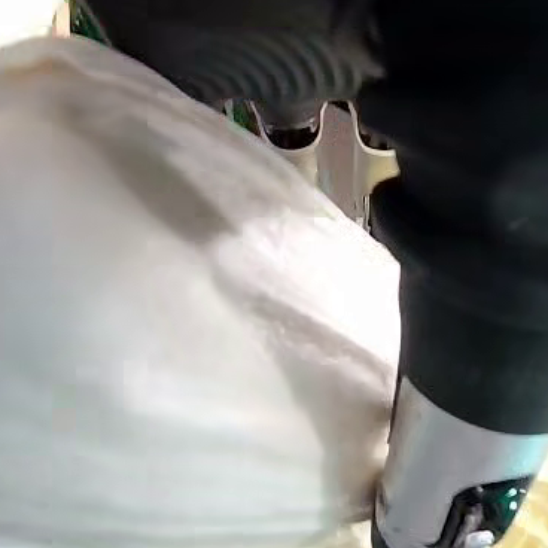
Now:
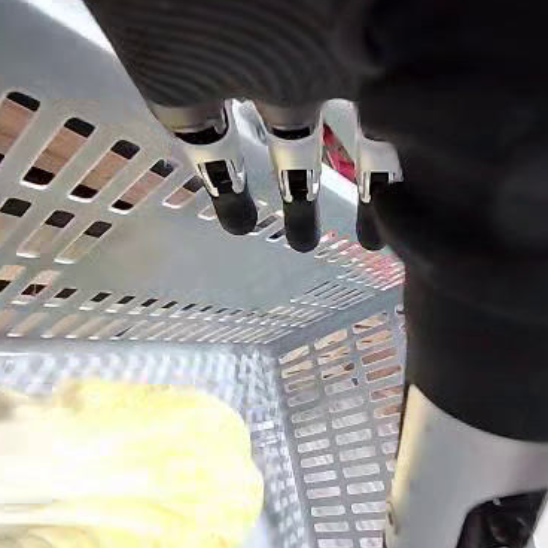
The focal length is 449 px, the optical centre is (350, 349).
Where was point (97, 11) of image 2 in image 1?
on the gripper
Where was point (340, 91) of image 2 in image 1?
on the gripper
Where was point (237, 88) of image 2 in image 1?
on the gripper
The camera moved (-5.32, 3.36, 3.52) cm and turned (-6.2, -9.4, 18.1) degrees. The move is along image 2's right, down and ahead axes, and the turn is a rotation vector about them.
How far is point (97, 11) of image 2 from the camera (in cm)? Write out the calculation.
In image 1: it moves with the camera, so can't triangulate
Estimated depth ≈ 7.4 cm
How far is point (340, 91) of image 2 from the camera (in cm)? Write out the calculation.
In image 1: it moves with the camera, so can't triangulate
Estimated depth ≈ 7.3 cm
